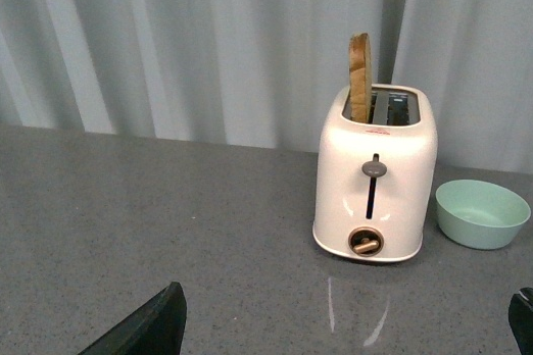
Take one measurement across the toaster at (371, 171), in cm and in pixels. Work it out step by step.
Actual size ≈ 12.1 cm
Edge pixels: (318, 166), (432, 178)
Size in the image = √((432 - 318)² + (178 - 166)²) = 115 px
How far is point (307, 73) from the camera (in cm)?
70.0
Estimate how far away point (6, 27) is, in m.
0.717
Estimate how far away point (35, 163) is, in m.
0.715
